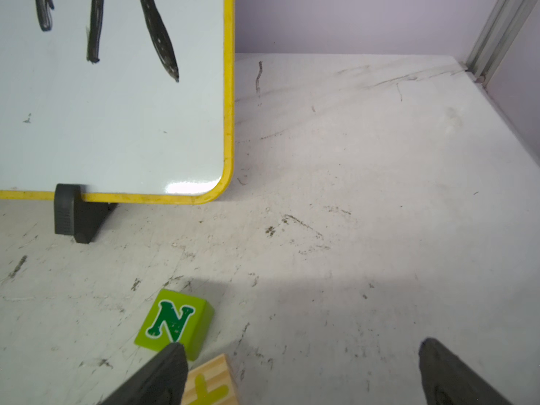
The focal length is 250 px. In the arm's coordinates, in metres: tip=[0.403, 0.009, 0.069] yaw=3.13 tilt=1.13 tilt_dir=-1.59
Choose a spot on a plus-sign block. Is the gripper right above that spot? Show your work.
Plus-sign block: at (212, 398)
Going straight down, the gripper lands at: (299, 375)
Error right in the image ~ -0.043 m
Error up in the image ~ -0.011 m
Image right, in the arm's axes = (cos(yaw), sin(yaw)) = (cos(3.13), sin(3.13)) = (-1.000, 0.012)
Image up, in the arm's axes = (-sin(yaw), cos(yaw)) = (-0.012, -1.000)
Move = error right * image right + error up * image up = -0.043 * (-1.000, 0.012) + (-0.011) * (-0.012, -1.000) = (0.043, 0.010) m
Target = tip + move = (0.403, 0.009) + (0.043, 0.010) = (0.446, 0.019) m
Distance to move = sqrt(0.043**2 + 0.010**2) = 0.044 m
Lined up (within 0.02 m)? 0.044 >= 0.02, so no
